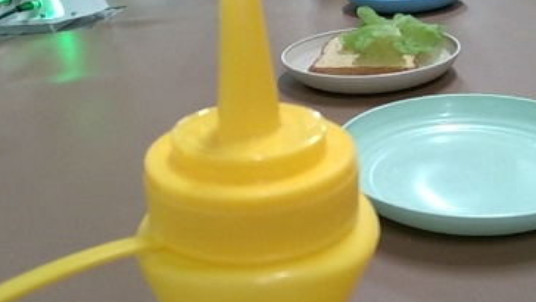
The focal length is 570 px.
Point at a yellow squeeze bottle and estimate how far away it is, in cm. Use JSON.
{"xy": [262, 226], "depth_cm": 8.9}
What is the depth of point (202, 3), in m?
1.083
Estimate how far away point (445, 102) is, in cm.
48.4
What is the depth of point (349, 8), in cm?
94.7
